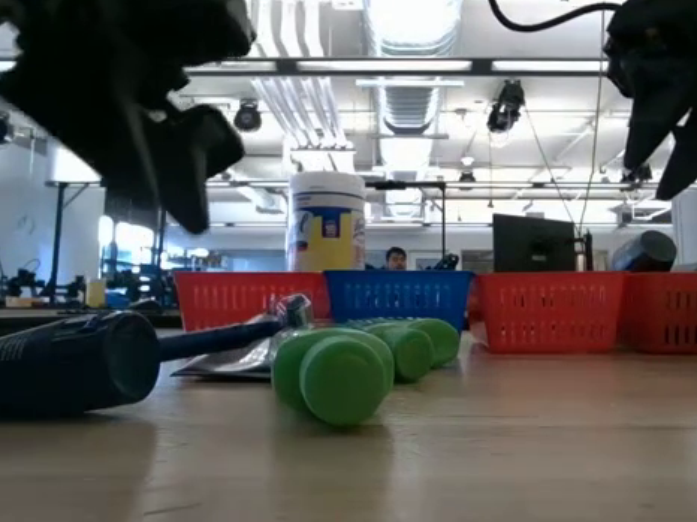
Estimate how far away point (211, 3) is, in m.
0.256
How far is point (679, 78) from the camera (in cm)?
33.4
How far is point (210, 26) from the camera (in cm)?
27.0
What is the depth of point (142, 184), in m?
0.220
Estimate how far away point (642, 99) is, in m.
0.358
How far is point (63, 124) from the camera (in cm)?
21.9
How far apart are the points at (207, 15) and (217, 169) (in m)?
0.114
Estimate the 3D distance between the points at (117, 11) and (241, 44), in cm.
6.5
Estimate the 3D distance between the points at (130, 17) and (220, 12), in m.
0.044
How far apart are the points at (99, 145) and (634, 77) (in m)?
0.351
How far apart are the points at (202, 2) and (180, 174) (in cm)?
9.1
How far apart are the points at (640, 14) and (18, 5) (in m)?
0.346
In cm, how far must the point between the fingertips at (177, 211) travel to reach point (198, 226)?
2.1
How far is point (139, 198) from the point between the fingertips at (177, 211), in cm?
2.5
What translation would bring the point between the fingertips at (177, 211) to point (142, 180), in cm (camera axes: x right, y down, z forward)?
-0.5, -1.2, -2.3
